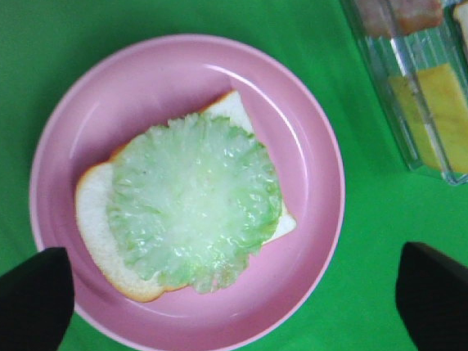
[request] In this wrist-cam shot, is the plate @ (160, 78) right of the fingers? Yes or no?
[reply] No
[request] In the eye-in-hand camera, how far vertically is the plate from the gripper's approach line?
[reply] 31 millimeters up
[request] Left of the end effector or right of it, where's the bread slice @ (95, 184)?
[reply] Left
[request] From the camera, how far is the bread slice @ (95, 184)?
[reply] About 250 millimeters
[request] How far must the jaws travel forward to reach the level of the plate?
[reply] About 175 millimeters
